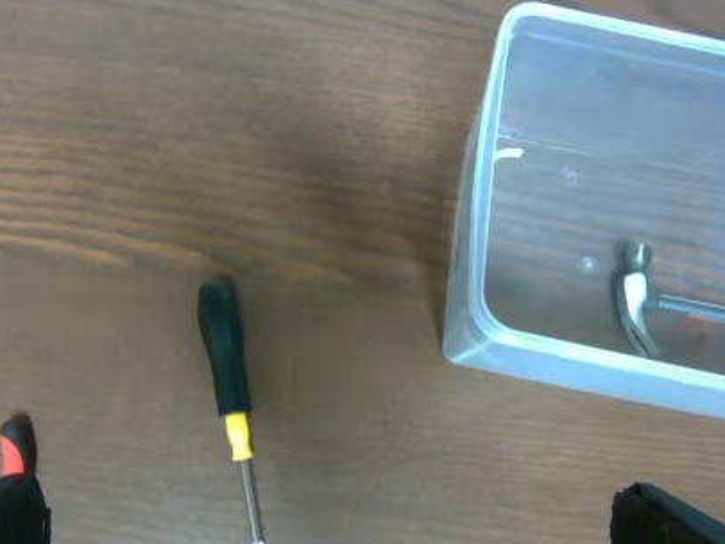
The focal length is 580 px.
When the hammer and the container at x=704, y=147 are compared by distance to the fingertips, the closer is the hammer.
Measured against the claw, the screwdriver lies left.
